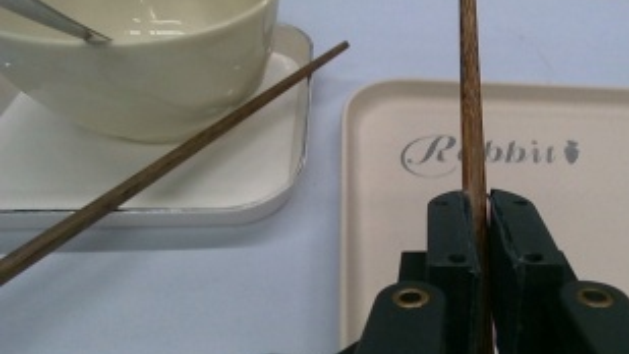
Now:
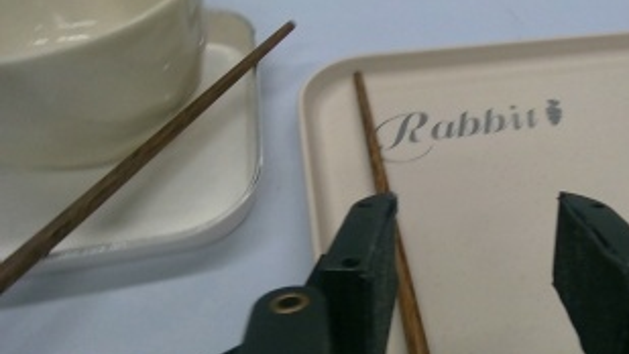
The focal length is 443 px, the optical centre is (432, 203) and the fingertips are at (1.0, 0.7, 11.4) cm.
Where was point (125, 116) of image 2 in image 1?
[194, 103]
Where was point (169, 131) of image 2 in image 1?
[232, 120]
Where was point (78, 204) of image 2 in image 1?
[148, 170]
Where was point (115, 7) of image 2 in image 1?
[199, 11]
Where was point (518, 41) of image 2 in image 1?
[546, 85]
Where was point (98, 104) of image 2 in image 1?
[178, 89]
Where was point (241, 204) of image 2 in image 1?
[282, 192]
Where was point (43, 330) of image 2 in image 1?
[98, 275]
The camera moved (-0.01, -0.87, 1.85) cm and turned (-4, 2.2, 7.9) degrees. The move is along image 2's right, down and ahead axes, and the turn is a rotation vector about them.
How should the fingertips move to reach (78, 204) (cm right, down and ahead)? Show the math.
Same point in image 1: (148, 170)
Lens distortion: small
With the camera's turn undone = (148, 170) rotated by (4, -2.2, -7.9) degrees = (118, 179)
Shift in x = 118 - 78 = 40 px
Pixels from centre = 118 - 432 = -314 px
Depth = (focal length * move right - pixels from centre * move ahead) / shift = (443 * (-0.01) - (-314) * 1.85) / 40 = (-4.43 - (-580.9)) / 40 = 576.47 / 40 = 14.4 cm
Right of the camera = (x - centre x) * depth / focal length = (78 - 432) * 14.4 / 443 = -11.5 cm
Down from the camera = (y - centre y) * depth / focal length = (204 - 203) * 14.4 / 443 = 0.0 cm
From the fingertips = (right, down, depth) - fingertips = (-11.5, 0.0, 14.4) - (1.0, 0.7, 11.4) = (-12.5, -0.7, 3.0) cm
Would the fingertips close on that exact spot? no
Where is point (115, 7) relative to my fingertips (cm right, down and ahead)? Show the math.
Same point in image 1: (199, 11)
Lens distortion: small
With the camera's turn undone = (199, 11) rotated by (4, -2.2, -7.9) degrees = (141, 6)
Shift in x = 141 - 115 = 26 px
Pixels from centre = 141 - 432 = -291 px
Depth = (focal length * move right - pixels from centre * move ahead) / shift = (443 * (-0.01) - (-291) * 1.85) / 26 = (-4.43 - (-538.35)) / 26 = 533.92 / 26 = 20.5 cm
Right of the camera ~ -14.9 cm
Down from the camera ~ -9.2 cm
From the fingertips = (right, down, depth) - fingertips = (-14.9, -9.2, 20.5) - (1.0, 0.7, 11.4) = (-15.9, -9.9, 9.1) cm
Would the fingertips close on that exact spot? no
